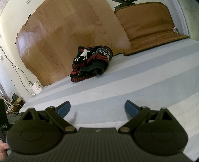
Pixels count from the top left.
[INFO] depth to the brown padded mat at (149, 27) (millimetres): 406
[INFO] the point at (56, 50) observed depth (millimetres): 478
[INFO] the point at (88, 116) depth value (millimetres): 165
